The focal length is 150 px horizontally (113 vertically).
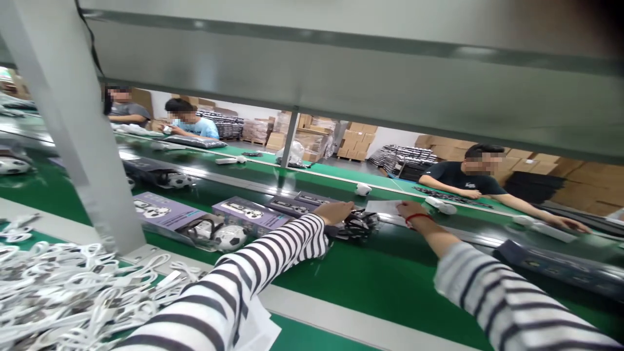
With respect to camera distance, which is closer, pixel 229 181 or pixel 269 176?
pixel 229 181

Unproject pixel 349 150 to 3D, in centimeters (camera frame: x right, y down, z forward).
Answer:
(131.8, -113.8, 530.1)

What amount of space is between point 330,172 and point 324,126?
431.7cm

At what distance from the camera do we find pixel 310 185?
1.085 m

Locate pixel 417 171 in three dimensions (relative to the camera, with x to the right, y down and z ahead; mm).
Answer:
(2368, -126, 3425)

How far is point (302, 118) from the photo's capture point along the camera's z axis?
411.3cm

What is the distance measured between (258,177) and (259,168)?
10.8 centimetres

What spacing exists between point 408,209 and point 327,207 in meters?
0.207

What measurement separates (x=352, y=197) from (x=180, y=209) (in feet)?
2.300

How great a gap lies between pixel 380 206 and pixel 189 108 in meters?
1.972

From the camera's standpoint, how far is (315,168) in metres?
1.220

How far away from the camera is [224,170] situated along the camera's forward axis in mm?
1005

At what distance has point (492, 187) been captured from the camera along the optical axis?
1291 millimetres

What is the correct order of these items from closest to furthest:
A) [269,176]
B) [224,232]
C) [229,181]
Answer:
[224,232], [229,181], [269,176]

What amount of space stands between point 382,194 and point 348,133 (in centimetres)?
473.2

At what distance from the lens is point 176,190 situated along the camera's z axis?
22.59 inches

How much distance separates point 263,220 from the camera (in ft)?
1.227

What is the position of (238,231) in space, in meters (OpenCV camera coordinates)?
(-0.162, 0.167, 0.342)

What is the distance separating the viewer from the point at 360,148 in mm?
5346

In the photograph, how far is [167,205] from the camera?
1.218 ft

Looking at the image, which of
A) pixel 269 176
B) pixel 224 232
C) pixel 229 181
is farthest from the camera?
pixel 269 176
